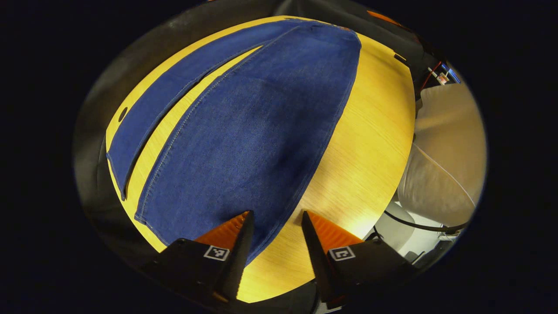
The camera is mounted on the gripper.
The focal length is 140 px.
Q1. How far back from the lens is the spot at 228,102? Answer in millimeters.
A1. The spot at 228,102 sits about 154mm away.

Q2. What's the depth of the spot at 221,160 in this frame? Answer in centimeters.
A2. The depth is 14.3cm.

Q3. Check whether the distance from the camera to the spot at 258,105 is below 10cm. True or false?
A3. False.

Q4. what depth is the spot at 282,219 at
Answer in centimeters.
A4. About 13.4cm.

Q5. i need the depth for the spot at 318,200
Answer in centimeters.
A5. It's about 13.7cm away.

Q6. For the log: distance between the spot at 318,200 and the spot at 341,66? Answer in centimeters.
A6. I get 24.0cm.

